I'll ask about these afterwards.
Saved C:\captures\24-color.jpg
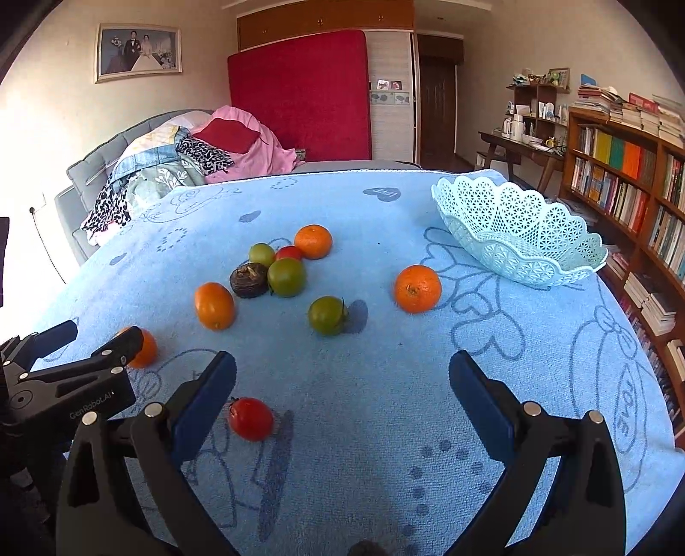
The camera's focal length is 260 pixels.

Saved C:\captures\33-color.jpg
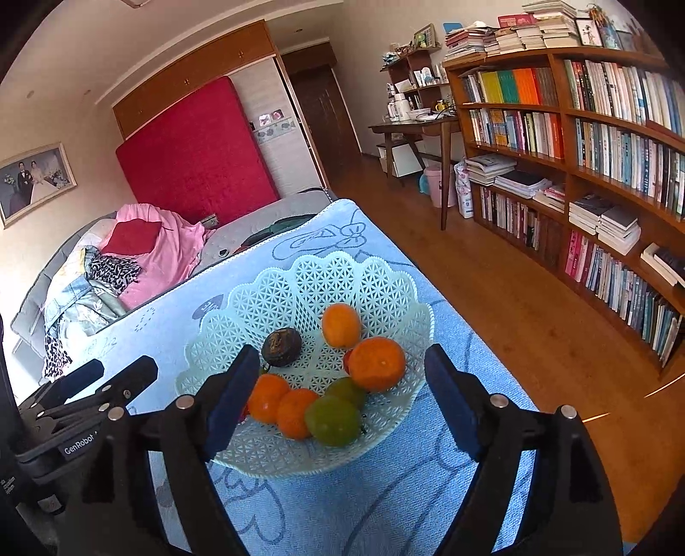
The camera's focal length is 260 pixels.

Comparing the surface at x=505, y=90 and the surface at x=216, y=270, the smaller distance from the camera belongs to the surface at x=216, y=270.
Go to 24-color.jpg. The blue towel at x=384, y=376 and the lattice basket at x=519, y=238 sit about 262 mm from each other.
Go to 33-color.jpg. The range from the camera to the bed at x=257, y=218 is 1958 mm.
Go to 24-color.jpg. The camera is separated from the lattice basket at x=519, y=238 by 281 mm.
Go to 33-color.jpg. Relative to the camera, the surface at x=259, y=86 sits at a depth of 2446 mm.
